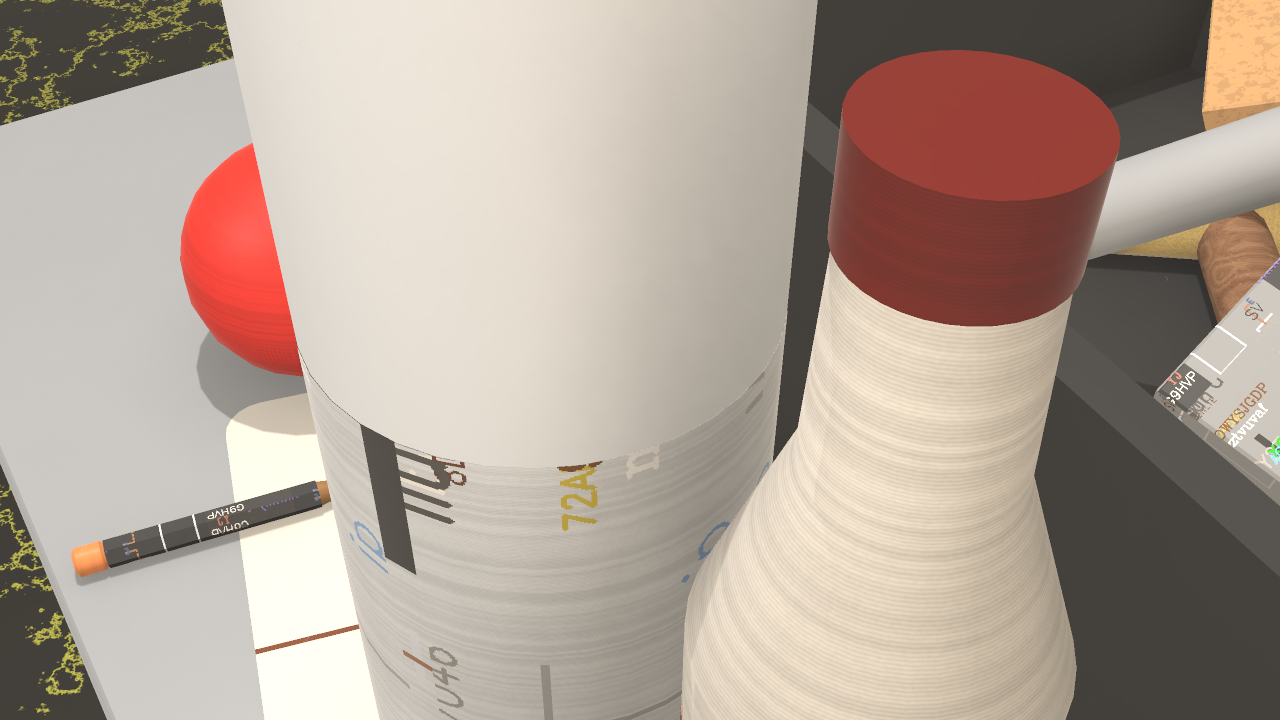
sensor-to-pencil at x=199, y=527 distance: 40.1 centimetres
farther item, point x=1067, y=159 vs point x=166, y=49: Point x=166, y=49
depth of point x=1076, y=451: 28.7 centimetres
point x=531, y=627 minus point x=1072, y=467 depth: -4.5 centimetres
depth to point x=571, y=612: 24.3 centimetres
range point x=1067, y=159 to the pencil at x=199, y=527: 31.5 centimetres
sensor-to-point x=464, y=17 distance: 16.5 centimetres
